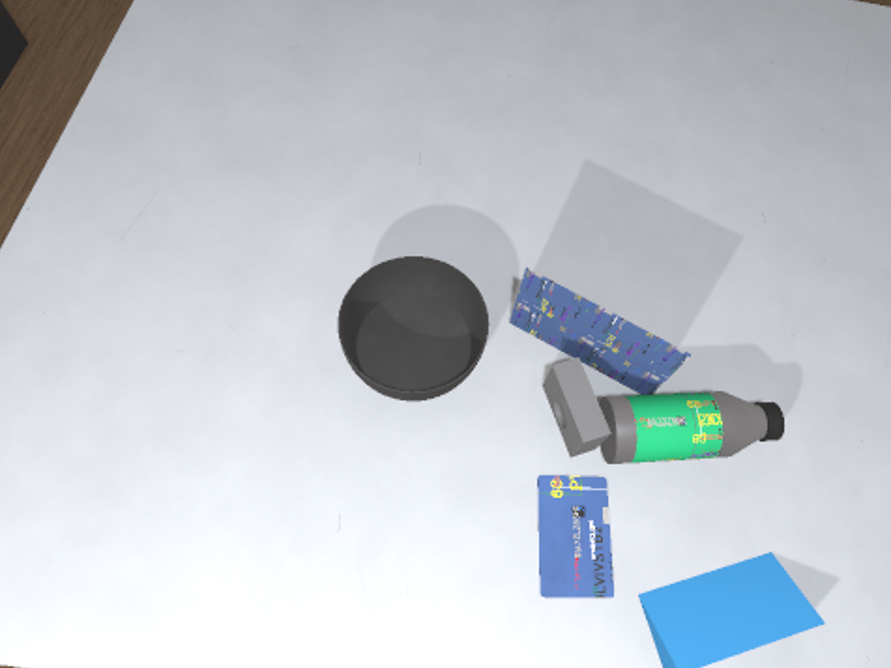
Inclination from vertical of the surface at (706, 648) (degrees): 59
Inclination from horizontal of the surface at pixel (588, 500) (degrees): 0
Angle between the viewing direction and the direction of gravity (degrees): 24
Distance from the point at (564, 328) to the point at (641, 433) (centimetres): 10
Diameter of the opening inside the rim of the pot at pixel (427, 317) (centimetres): 11
